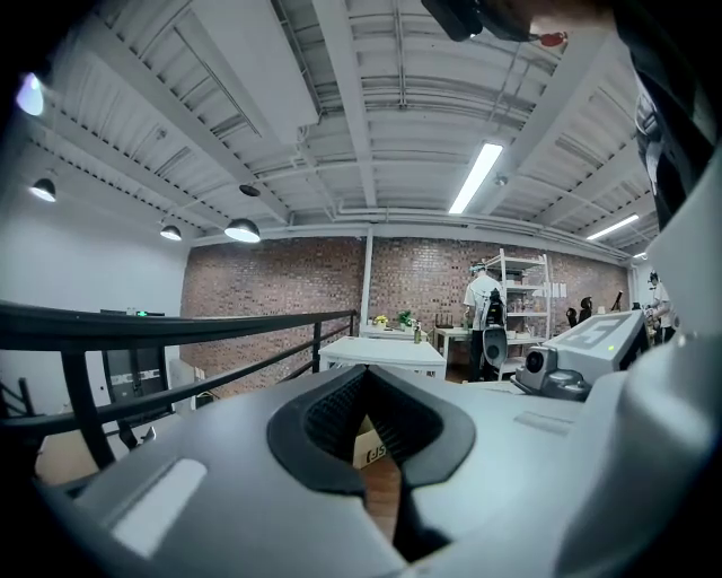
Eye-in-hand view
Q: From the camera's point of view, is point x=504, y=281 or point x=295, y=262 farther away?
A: point x=295, y=262
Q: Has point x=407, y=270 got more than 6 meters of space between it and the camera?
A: No
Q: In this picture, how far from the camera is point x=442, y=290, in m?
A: 2.62
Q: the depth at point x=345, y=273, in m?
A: 2.87
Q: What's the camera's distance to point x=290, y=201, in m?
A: 2.75
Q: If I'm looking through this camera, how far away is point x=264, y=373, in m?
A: 2.84
